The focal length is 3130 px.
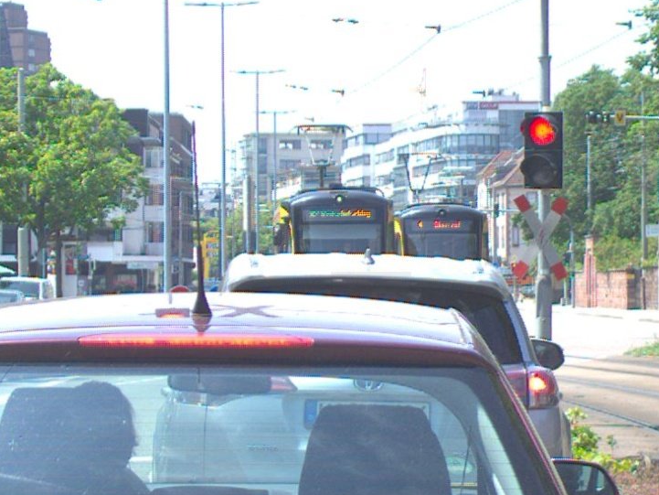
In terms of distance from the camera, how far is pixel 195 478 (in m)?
5.23

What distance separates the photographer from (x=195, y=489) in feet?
17.1

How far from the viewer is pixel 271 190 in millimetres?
68506

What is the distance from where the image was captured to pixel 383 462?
563 centimetres
